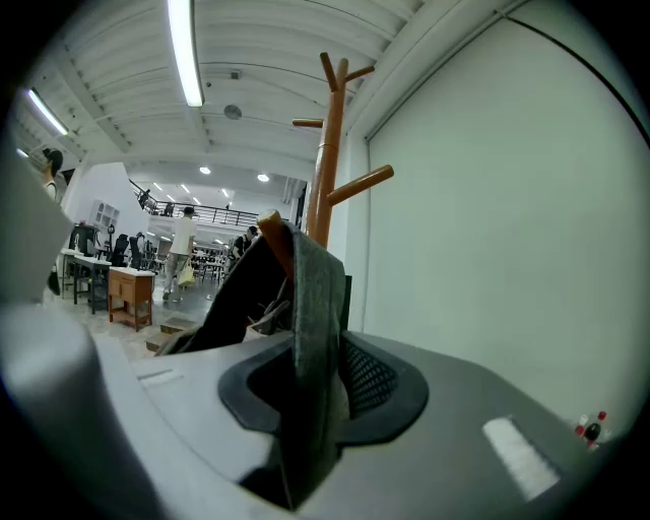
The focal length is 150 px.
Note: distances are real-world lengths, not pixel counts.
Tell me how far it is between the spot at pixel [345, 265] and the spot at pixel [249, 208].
253.2 inches
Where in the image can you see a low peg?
[269, 225]
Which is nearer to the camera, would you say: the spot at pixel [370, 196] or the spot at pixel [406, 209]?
the spot at pixel [406, 209]
